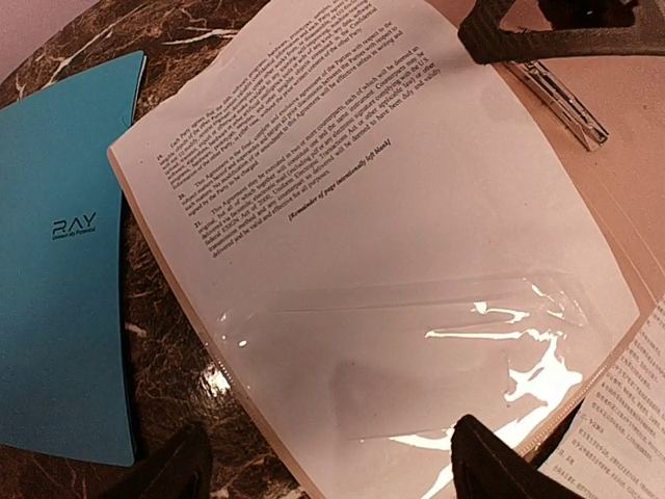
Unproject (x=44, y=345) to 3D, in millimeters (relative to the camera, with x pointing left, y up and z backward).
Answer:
(185, -63, -180)

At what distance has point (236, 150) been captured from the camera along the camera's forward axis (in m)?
0.20

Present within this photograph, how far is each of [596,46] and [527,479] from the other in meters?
0.13

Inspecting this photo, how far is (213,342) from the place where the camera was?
0.590ft

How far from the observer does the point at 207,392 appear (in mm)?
175

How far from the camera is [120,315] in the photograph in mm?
185

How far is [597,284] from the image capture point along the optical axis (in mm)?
164

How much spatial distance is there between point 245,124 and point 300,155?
0.141ft

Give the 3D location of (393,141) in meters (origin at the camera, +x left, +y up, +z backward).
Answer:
(-0.040, 0.062, -0.196)

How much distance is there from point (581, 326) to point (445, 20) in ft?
0.75

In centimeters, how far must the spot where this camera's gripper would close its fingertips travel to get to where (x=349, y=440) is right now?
8.1

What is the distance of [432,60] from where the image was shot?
8.19 inches

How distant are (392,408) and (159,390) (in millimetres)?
128

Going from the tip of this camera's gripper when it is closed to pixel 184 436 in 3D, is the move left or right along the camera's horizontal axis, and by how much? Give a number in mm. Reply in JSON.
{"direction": "left", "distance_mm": 39}

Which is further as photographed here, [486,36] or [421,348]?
[421,348]

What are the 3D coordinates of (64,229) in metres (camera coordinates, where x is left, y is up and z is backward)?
(0.177, 0.015, -0.200)

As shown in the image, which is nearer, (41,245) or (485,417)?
(485,417)

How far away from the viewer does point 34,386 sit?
0.17 meters

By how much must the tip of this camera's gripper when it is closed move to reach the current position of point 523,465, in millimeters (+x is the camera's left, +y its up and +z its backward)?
(-42, 7, 32)

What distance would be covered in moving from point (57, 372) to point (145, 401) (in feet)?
0.22

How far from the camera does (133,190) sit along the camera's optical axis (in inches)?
8.01

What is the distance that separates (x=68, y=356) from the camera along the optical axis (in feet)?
0.58

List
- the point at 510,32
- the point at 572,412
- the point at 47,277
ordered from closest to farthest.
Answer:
the point at 510,32, the point at 572,412, the point at 47,277

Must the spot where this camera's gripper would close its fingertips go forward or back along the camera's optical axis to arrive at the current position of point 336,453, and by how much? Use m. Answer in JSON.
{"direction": "forward", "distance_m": 0.068}

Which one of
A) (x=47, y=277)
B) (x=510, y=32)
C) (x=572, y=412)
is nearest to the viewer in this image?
(x=510, y=32)

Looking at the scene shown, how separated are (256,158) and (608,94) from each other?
0.26m

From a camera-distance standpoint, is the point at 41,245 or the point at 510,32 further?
the point at 41,245
